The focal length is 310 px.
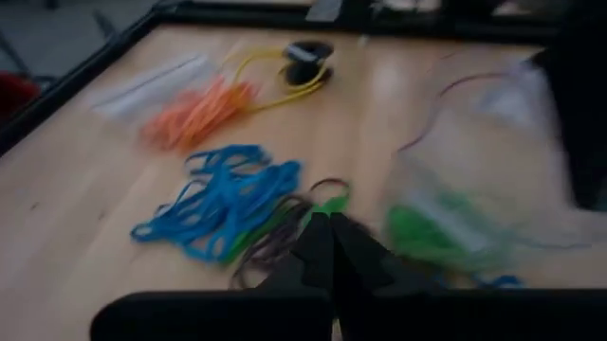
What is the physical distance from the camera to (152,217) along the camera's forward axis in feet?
0.917

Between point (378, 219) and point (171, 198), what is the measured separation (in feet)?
0.643

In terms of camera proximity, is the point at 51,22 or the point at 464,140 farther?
the point at 51,22

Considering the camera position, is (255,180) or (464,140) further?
(464,140)

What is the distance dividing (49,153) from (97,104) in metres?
0.090

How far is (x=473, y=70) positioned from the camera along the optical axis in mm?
440

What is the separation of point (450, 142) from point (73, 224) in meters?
0.385

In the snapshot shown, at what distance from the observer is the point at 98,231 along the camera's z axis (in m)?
0.270

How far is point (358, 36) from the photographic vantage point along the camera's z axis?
1.706 feet

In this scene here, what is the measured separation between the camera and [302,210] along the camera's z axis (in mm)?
277

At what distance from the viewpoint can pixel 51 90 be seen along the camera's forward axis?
396 millimetres

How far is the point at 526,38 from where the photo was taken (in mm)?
481

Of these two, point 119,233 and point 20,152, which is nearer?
point 119,233

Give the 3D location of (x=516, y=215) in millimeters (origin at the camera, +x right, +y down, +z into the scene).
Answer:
(190, 38, 274)

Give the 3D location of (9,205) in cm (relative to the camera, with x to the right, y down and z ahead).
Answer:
(-28.4, 3.1, 29.1)

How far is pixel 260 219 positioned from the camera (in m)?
0.262

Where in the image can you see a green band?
(329, 204)

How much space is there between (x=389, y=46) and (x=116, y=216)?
0.449m
